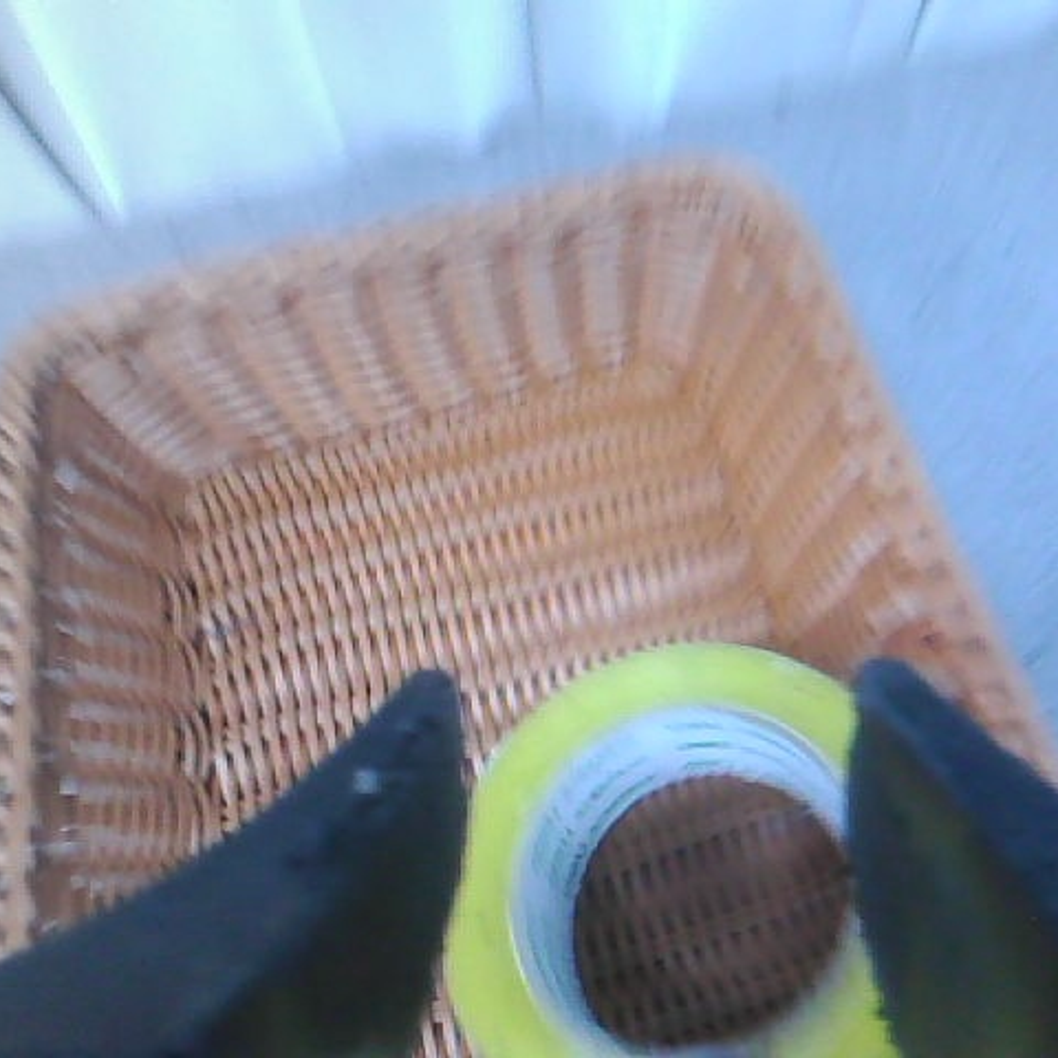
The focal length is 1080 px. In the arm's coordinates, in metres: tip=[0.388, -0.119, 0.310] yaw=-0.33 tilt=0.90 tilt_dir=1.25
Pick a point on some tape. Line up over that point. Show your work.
Tape: at (666, 871)
Spot straight below the gripper: (631, 992)
Gap right in the picture ~ 0.008 m
Gap up in the picture ~ 0.028 m
Picture right, in the arm's axes = (cos(yaw), sin(yaw)) = (cos(-0.33), sin(-0.33)) = (0.946, -0.324)
Picture up, in the arm's axes = (-sin(yaw), cos(yaw)) = (0.324, 0.946)
Move = gap right * picture right + gap up * picture up = 0.008 * (0.946, -0.324) + 0.028 * (0.324, 0.946) = (0.017, 0.024) m
Goal = tip + move = (0.388, -0.119) + (0.017, 0.024) = (0.405, -0.095) m
Distance to move = sqrt(0.017**2 + 0.024**2) = 0.029 m
Lined up to begin with (within 0.02 m)? 0.029 >= 0.02, so no
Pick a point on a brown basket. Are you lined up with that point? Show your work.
Brown basket: at (477, 483)
Spot straight below the gripper: (631, 992)
Gap right in the picture ~ -0.053 m
Gap up in the picture ~ 0.147 m
Picture right, in the arm's axes = (cos(yaw), sin(yaw)) = (cos(-0.33), sin(-0.33)) = (0.946, -0.324)
Picture up, in the arm's axes = (-sin(yaw), cos(yaw)) = (0.324, 0.946)
Move = gap right * picture right + gap up * picture up = -0.053 * (0.946, -0.324) + 0.147 * (0.324, 0.946) = (-0.003, 0.156) m
Goal = tip + move = (0.388, -0.119) + (-0.003, 0.156) = (0.385, 0.037) m
Distance to move = sqrt((-0.003)**2 + 0.156**2) = 0.156 m
Lined up (within 0.02 m)? 0.156 >= 0.02, so no
